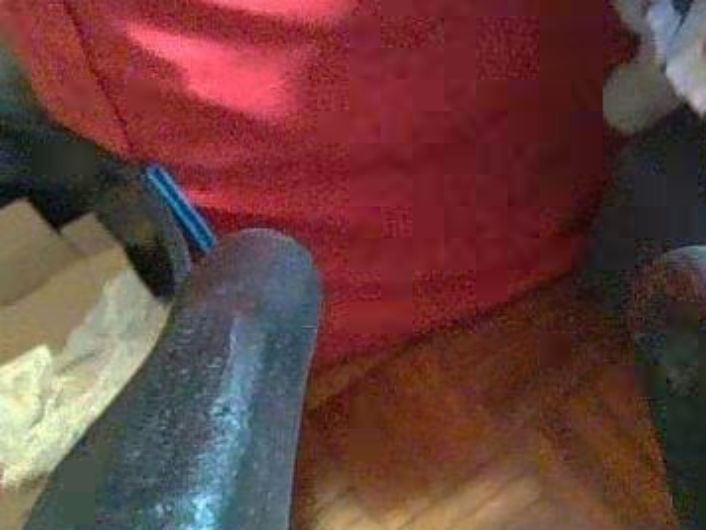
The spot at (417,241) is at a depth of 22.3 inches.
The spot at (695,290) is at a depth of 3.4 inches.
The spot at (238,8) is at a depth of 14.9 inches.
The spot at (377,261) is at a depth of 22.4 inches.
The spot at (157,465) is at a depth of 2.4 inches.
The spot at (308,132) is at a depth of 18.0 inches.
